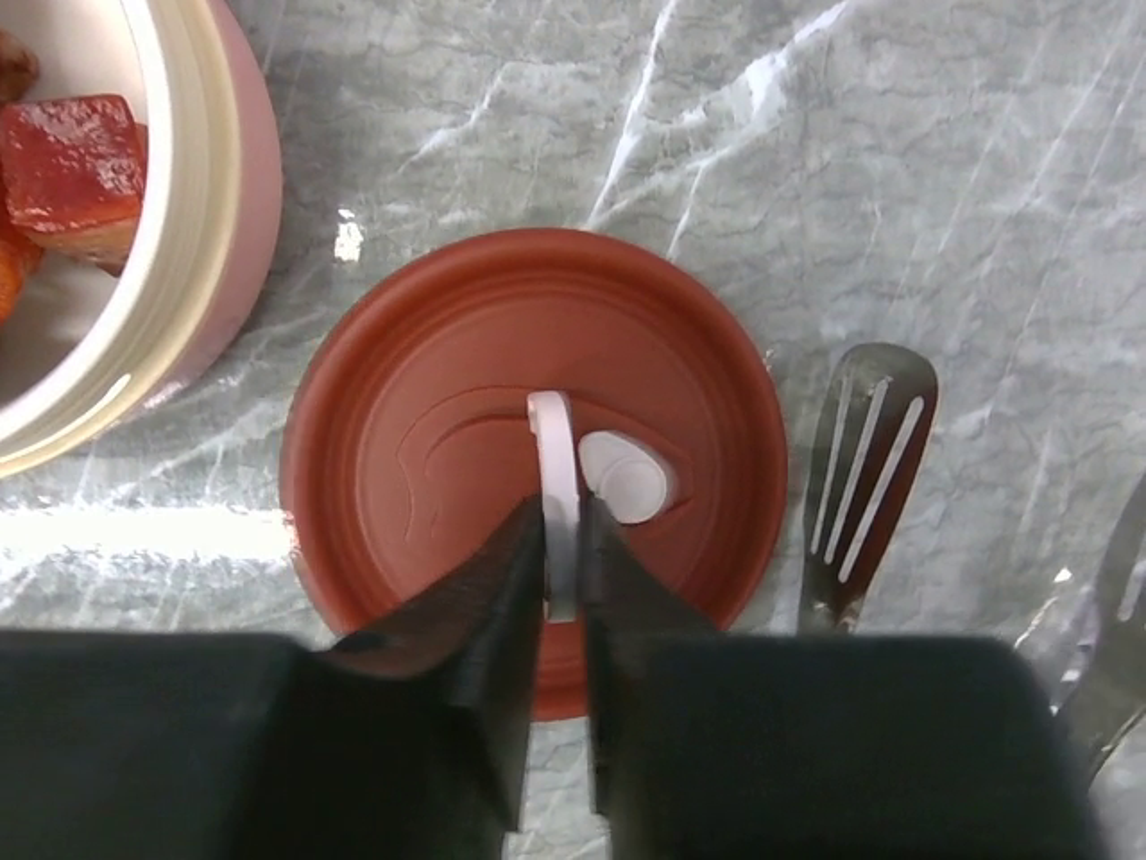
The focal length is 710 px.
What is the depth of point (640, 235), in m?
0.167
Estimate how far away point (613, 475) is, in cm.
15.5
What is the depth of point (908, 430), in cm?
15.1
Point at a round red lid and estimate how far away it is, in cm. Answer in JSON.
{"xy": [407, 447], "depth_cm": 15.1}
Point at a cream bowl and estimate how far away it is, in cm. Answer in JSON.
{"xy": [97, 348], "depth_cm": 10.2}
